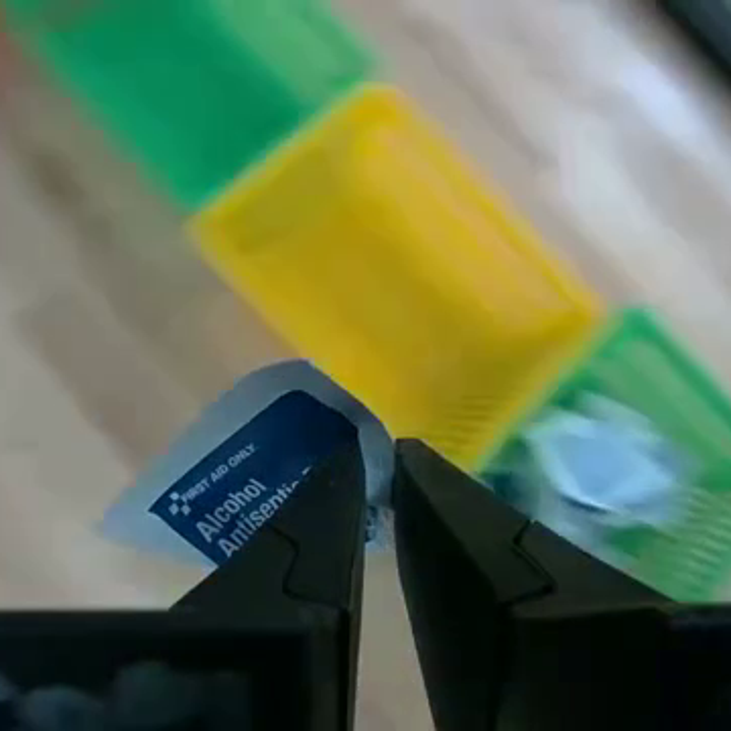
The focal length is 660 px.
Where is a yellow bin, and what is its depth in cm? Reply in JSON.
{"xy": [392, 267], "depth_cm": 34.0}
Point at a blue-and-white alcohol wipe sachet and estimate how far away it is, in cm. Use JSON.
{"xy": [212, 490], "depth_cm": 10.0}
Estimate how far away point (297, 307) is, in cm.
32.8
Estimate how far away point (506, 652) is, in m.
0.059
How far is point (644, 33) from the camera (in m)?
0.395
